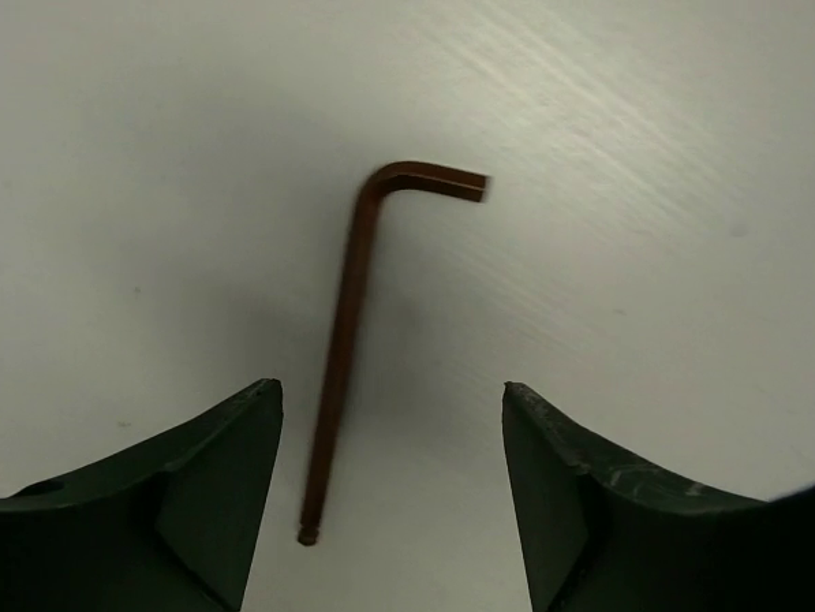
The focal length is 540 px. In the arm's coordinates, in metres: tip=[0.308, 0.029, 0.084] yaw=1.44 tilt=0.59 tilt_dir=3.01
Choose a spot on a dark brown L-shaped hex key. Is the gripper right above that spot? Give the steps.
Dark brown L-shaped hex key: pixel (399, 176)
Going straight down, the gripper lands at: (396, 324)
Error right in the image: about 0.001 m
Error up in the image: about 0.058 m
Image right, in the arm's axes = (cos(yaw), sin(yaw)) = (cos(1.44), sin(1.44)) = (0.130, 0.991)
Image up, in the arm's axes = (-sin(yaw), cos(yaw)) = (-0.991, 0.130)
Move = error right * image right + error up * image up = 0.001 * (0.130, 0.991) + 0.058 * (-0.991, 0.130) = (-0.057, 0.009) m
New position = tip + move = (0.308, 0.029) + (-0.057, 0.009) = (0.251, 0.038) m
Length of the move = sqrt((-0.057)^2 + 0.009^2) = 0.058 m
Lined up (within 0.02 m)? 0.058 >= 0.02, so no
